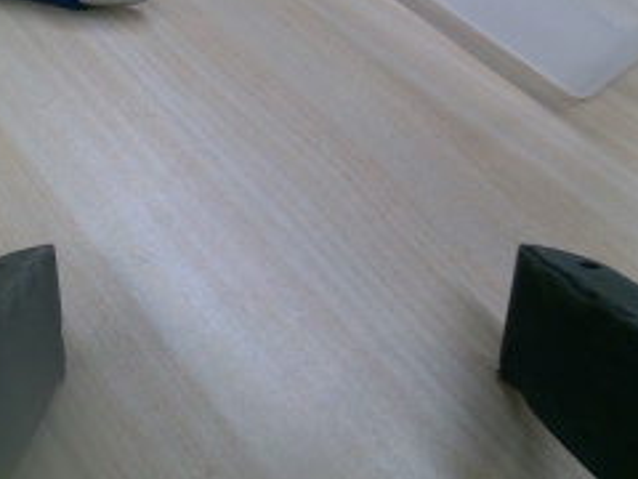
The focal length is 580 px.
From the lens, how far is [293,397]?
0.10m

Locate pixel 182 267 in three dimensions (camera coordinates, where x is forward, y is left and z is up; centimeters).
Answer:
(10.9, 2.7, -0.5)

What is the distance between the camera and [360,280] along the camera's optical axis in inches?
4.45

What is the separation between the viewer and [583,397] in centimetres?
8.0

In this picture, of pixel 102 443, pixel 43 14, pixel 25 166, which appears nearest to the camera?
pixel 102 443

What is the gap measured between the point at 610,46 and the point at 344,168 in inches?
3.08

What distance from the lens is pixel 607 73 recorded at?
149 millimetres

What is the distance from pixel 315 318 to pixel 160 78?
0.07 metres

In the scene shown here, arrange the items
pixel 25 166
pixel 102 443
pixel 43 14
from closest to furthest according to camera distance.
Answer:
pixel 102 443 → pixel 25 166 → pixel 43 14

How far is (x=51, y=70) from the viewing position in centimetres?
12.9

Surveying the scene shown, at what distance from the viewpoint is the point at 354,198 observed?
12.2cm

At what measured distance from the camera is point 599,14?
159 mm

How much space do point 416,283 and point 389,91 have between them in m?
0.05

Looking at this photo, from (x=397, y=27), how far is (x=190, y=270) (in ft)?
0.27

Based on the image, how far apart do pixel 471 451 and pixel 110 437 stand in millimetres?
60

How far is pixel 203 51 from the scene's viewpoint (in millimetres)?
138

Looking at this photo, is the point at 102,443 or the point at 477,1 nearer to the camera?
the point at 102,443

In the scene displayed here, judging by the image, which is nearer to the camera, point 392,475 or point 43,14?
point 392,475

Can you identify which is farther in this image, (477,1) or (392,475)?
(477,1)

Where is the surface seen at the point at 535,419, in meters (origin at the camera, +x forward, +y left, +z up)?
(0.102, -0.035, -0.030)

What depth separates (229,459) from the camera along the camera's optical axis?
9.4cm

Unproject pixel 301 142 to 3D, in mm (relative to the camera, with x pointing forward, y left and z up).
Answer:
(128, 4, 21)
